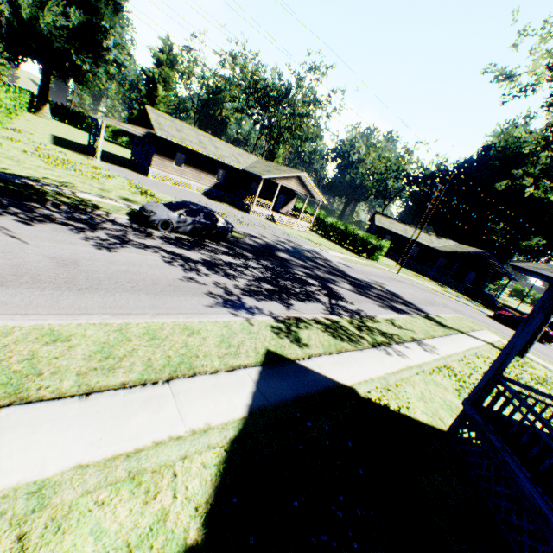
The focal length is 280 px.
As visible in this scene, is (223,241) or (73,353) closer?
(73,353)

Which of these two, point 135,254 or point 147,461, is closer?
point 147,461

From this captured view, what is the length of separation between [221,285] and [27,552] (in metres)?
8.13

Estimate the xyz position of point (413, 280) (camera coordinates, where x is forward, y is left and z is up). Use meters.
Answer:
(32.41, -16.05, -0.46)

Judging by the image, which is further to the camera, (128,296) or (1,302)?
(128,296)

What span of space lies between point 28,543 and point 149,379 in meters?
2.44

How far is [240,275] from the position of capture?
12.3 m

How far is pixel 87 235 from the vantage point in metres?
10.1

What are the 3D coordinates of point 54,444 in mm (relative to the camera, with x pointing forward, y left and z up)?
(3582, 2871, -2177)

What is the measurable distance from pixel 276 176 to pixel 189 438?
30.2m

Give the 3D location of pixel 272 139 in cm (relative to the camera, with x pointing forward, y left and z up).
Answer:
(7150, 101, 3541)

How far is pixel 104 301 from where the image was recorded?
6902 mm

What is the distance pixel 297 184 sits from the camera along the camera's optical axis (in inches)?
1337

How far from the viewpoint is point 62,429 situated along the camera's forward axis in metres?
3.79

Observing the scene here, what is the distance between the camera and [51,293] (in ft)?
21.1

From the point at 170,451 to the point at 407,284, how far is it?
28.4 m

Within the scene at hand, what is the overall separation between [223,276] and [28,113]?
57250 millimetres

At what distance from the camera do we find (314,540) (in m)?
3.72

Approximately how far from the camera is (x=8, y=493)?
9.80ft

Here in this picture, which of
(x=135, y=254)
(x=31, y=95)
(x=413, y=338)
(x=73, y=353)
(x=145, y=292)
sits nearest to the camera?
(x=73, y=353)

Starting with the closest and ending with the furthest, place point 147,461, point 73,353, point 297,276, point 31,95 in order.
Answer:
point 147,461
point 73,353
point 297,276
point 31,95

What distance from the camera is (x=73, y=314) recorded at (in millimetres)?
6094

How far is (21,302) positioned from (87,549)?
503 centimetres
